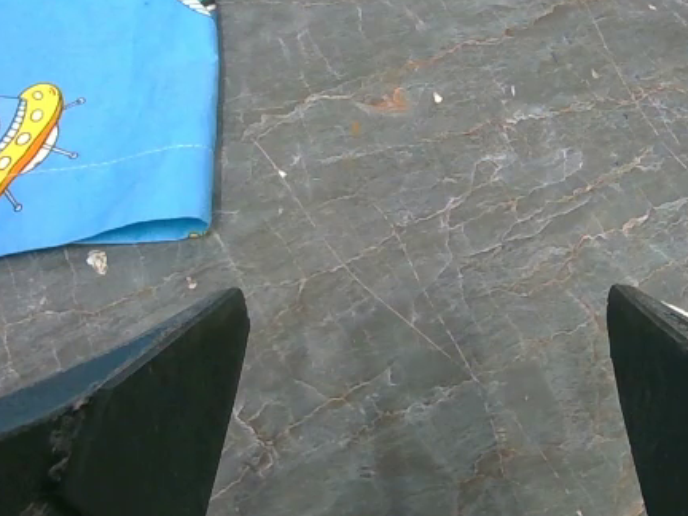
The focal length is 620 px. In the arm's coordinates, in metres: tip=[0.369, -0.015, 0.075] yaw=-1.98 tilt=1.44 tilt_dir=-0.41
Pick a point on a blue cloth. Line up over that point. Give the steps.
Blue cloth: at (61, 46)
Spot straight below the gripper: (418, 381)
Offset right in the image ~ -0.147 m
Offset up in the image ~ 0.131 m
Image right, in the arm's axes = (cos(yaw), sin(yaw)) = (cos(-1.98), sin(-1.98)) = (-0.398, -0.917)
Image up, in the arm's axes = (-sin(yaw), cos(yaw)) = (0.917, -0.398)
Move = offset right * image right + offset up * image up = -0.147 * (-0.398, -0.917) + 0.131 * (0.917, -0.398) = (0.179, 0.083) m
New position = tip + move = (0.369, -0.015) + (0.179, 0.083) = (0.548, 0.068) m
Length of the move = sqrt(0.179**2 + 0.083**2) = 0.197 m
Already lined up (within 0.02 m)? 0.197 >= 0.02, so no
